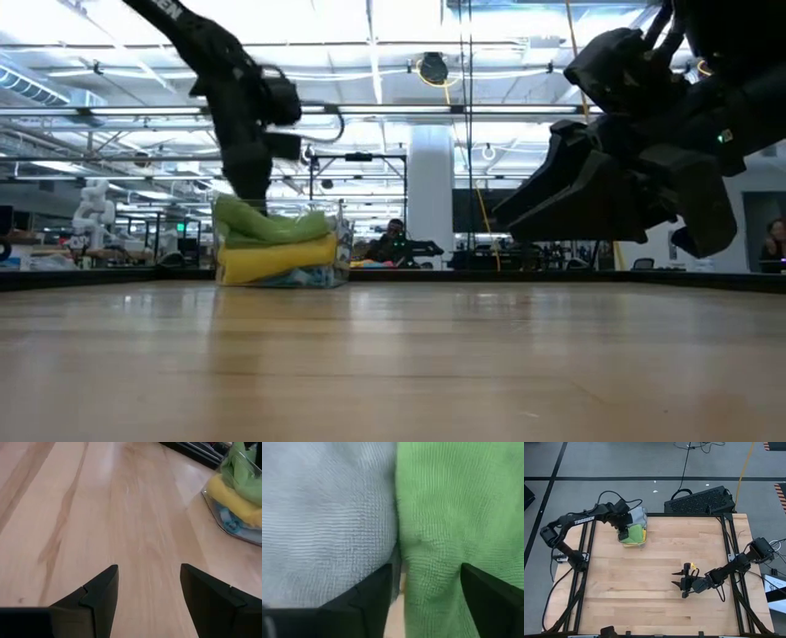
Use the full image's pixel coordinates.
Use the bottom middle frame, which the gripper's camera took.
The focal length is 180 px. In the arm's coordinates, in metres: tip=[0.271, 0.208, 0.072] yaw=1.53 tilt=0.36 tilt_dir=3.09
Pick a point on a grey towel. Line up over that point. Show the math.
Grey towel: at (312, 513)
Where the gripper would land: (427, 572)
Error right in the picture ≈ -0.061 m
Error up in the picture ≈ 0.034 m
Picture right, in the arm's axes = (cos(yaw), sin(yaw)) = (cos(1.53), sin(1.53)) = (0.041, 0.999)
Picture up, in the arm's axes = (-sin(yaw), cos(yaw)) = (-0.999, 0.041)
Move = error right × picture right + error up × picture up = -0.061 × (0.041, 0.999) + 0.034 × (-0.999, 0.041) = (-0.036, -0.060) m
New position = tip + move = (0.271, 0.208) + (-0.036, -0.060) = (0.235, 0.148) m
Length of the move = √((-0.036)² + (-0.060)²) = 0.070 m
Lined up already (within 0.02 m)? 0.070 ≥ 0.02, so no
